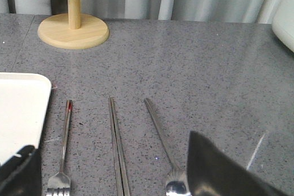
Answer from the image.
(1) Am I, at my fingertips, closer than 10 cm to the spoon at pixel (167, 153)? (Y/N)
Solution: N.
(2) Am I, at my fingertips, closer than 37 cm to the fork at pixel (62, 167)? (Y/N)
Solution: Y.
